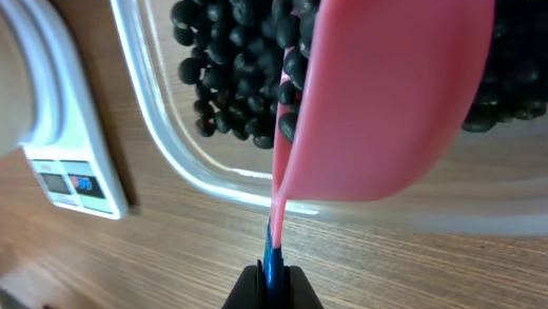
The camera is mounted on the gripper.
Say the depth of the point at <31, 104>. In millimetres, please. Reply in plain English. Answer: 269 mm or so.
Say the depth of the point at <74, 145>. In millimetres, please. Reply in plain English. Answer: 303 mm or so.
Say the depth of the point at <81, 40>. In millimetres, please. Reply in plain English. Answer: 288 mm or so.
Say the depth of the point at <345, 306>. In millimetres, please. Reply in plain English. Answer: 210 mm or so.
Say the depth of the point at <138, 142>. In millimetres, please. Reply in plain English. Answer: 286 mm or so.
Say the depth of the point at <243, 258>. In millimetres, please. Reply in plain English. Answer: 253 mm or so.
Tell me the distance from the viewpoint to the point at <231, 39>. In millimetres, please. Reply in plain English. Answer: About 131 mm from the camera.
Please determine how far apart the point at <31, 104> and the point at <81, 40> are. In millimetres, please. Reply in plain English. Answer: roughly 67 mm
